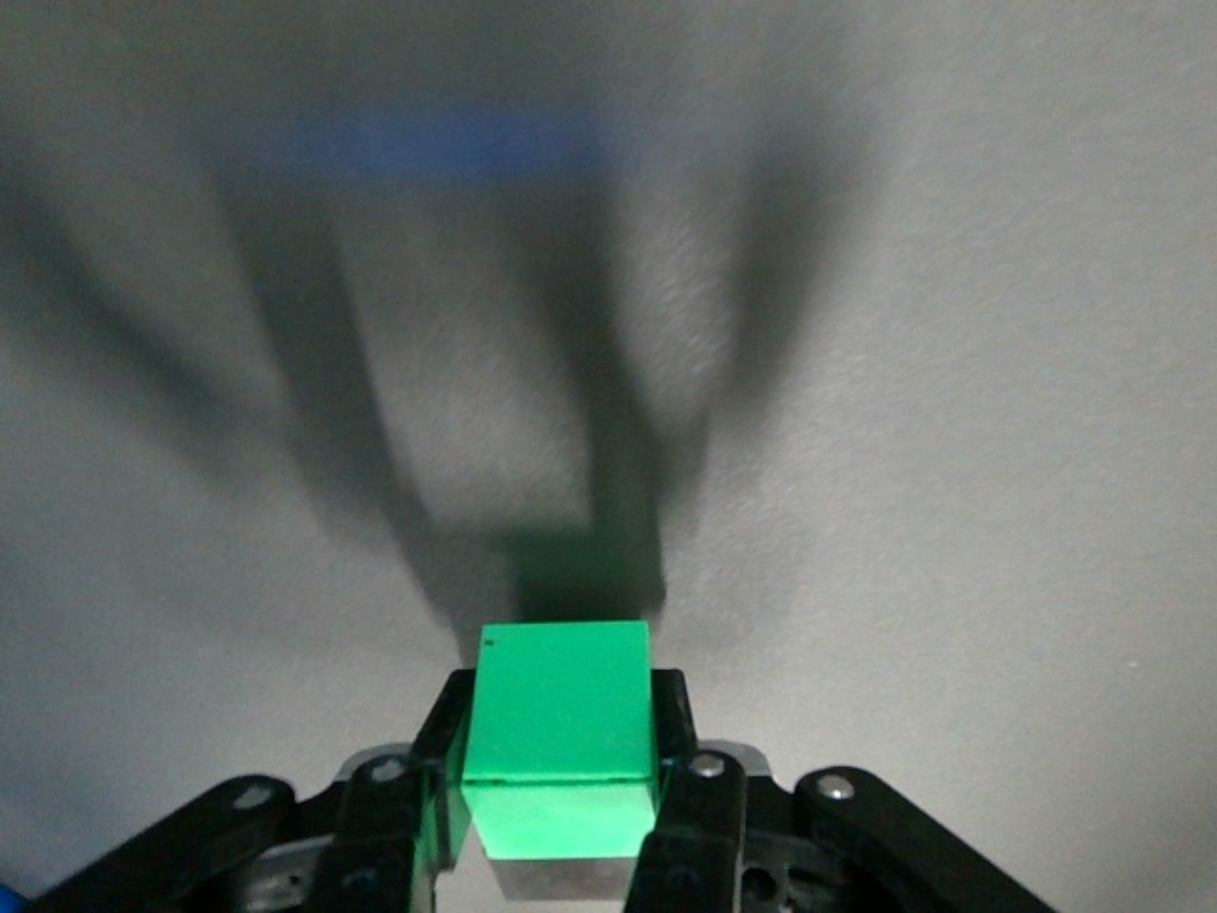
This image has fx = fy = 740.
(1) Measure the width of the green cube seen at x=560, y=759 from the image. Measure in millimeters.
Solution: 33
